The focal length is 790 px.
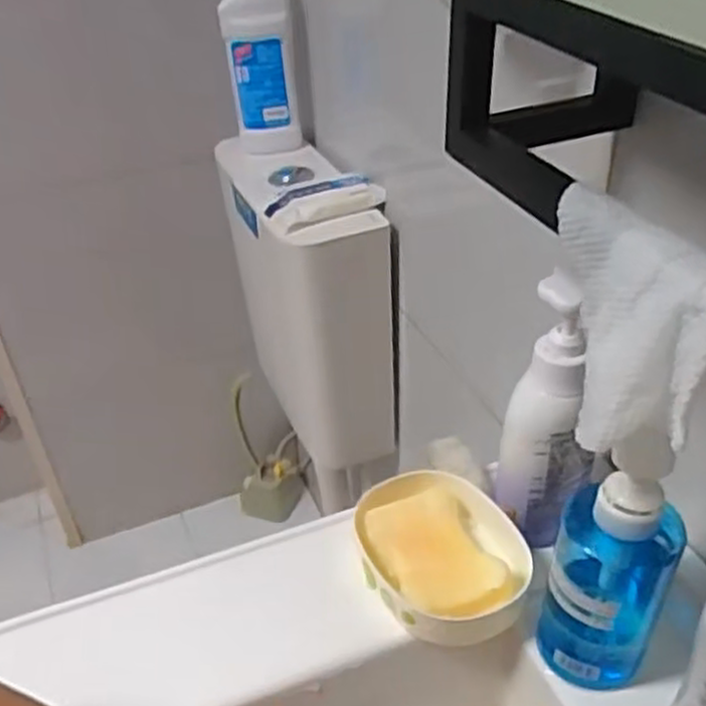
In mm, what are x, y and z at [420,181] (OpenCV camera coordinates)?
(83, -205, 979)

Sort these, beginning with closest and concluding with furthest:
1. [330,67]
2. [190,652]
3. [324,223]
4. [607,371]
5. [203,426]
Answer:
1. [607,371]
2. [190,652]
3. [324,223]
4. [330,67]
5. [203,426]

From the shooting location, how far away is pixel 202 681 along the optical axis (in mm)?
514

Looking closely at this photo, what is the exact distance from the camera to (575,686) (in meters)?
0.500

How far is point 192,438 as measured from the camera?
1.772 m

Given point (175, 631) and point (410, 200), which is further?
point (410, 200)

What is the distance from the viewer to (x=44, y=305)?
175.1 centimetres

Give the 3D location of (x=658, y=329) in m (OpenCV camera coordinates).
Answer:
(0.124, -0.009, 0.323)

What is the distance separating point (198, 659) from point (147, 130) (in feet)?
3.652

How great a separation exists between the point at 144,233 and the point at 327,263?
2.297 ft

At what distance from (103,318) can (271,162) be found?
735mm

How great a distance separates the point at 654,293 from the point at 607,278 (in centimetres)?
3.8

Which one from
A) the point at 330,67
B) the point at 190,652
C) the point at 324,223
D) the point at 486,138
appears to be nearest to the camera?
the point at 486,138

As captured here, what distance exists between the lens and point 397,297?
95.6cm

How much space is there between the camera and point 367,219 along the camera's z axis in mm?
935

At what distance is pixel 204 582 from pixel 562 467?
27.3cm

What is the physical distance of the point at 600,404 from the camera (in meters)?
0.351

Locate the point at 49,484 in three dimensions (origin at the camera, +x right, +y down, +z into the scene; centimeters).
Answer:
(-70.5, 30.9, 181.1)

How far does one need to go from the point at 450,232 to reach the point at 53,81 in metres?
0.897

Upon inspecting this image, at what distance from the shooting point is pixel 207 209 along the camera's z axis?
1.482 meters

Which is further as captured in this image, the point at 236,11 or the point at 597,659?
the point at 236,11

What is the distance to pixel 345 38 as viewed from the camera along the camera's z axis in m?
1.023

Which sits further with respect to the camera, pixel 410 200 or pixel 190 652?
pixel 410 200
